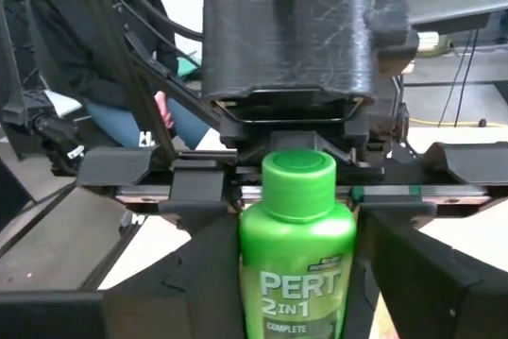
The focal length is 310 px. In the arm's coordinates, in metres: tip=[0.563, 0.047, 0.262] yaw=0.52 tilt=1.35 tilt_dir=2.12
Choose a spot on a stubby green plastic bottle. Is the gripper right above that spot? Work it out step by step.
Stubby green plastic bottle: at (297, 255)
Going straight down, the gripper lands at: (308, 221)
Gap right in the picture ~ -0.004 m
Gap up in the picture ~ -0.023 m
Picture right, in the arm's axes = (cos(yaw), sin(yaw)) = (cos(0.52), sin(0.52)) = (0.868, 0.497)
Picture up, in the arm's axes = (-sin(yaw), cos(yaw)) = (-0.497, 0.868)
Move = gap right * picture right + gap up * picture up = -0.004 * (0.868, 0.497) + (-0.023) * (-0.497, 0.868) = (0.008, -0.022) m
New position = tip + move = (0.563, 0.047) + (0.008, -0.022) = (0.571, 0.025) m
Length of the move = sqrt(0.008**2 + (-0.022)**2) = 0.023 m
Lined up (within 0.02 m)? 0.023 >= 0.02, so no
